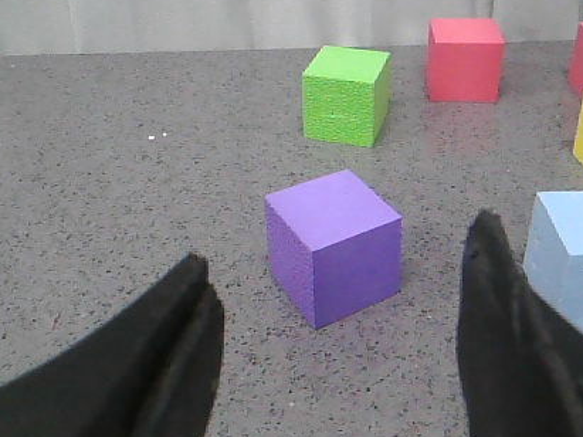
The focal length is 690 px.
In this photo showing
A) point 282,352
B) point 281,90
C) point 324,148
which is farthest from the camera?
point 281,90

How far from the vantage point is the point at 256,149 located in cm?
57.6

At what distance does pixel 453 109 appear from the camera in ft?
2.02

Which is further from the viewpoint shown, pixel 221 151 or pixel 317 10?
pixel 317 10

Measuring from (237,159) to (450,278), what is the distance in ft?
0.69

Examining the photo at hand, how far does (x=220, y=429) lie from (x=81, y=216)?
21.5cm

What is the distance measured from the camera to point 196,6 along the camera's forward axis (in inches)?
28.15

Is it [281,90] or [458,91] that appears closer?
[458,91]

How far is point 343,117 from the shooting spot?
0.56 meters

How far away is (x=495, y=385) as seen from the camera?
103 millimetres

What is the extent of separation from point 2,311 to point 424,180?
29.8 centimetres

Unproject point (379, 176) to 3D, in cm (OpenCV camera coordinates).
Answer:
(6.8, -3.2, 53.6)

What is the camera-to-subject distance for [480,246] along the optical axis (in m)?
0.12

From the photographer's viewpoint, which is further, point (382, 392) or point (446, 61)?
point (446, 61)

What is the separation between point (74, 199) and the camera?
53.0cm

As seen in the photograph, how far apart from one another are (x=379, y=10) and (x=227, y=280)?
1.298 ft

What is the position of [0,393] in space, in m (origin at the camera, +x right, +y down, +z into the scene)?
(-0.029, 0.018, 0.077)

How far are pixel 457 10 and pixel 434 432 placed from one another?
50.2 centimetres

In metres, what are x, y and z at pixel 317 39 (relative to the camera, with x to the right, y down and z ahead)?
(0.027, -0.194, 0.739)

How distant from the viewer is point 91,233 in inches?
19.55

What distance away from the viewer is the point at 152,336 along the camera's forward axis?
0.09 meters

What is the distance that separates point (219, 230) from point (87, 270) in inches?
3.43

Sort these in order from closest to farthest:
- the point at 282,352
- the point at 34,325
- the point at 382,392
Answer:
the point at 382,392 < the point at 282,352 < the point at 34,325
